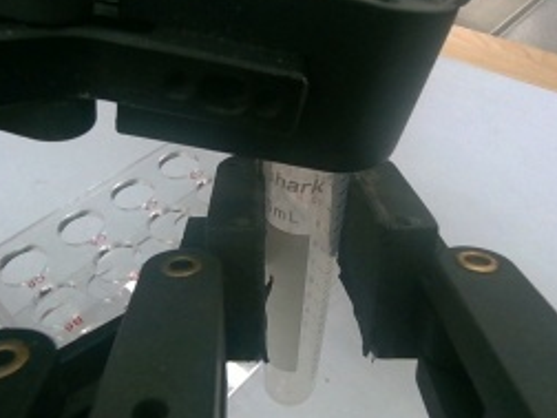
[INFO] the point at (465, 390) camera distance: 7.5 cm
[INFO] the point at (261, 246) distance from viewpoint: 7.9 cm
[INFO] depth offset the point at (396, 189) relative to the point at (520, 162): -21.7 cm
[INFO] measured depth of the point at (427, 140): 32.2 cm
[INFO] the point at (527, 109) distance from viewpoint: 34.4 cm
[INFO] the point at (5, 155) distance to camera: 32.0 cm
